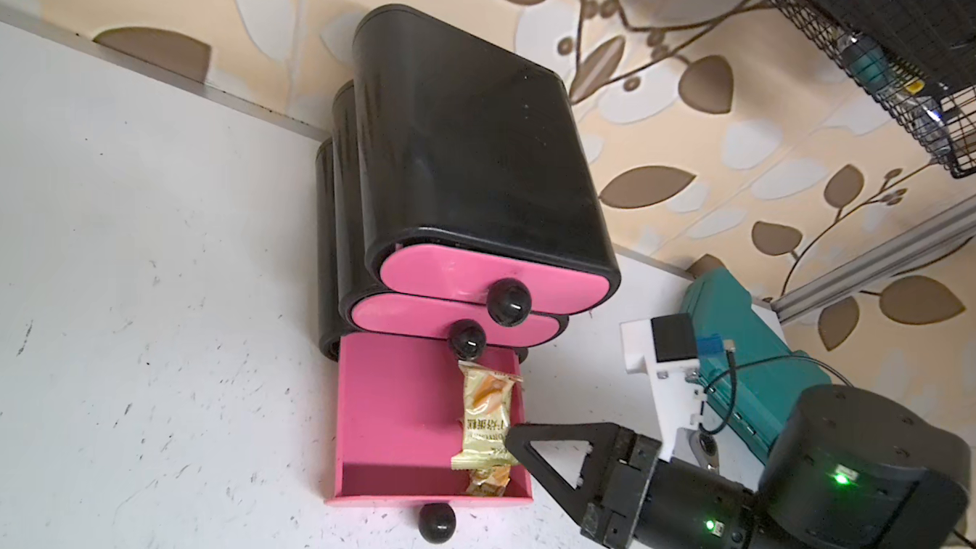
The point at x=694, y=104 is eighteen centimetres above the tabletop.
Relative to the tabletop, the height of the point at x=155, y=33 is two centimetres.
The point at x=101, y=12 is two centimetres above the tabletop.
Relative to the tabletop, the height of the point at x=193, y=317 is zero centimetres.
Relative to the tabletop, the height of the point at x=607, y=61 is eighteen centimetres.
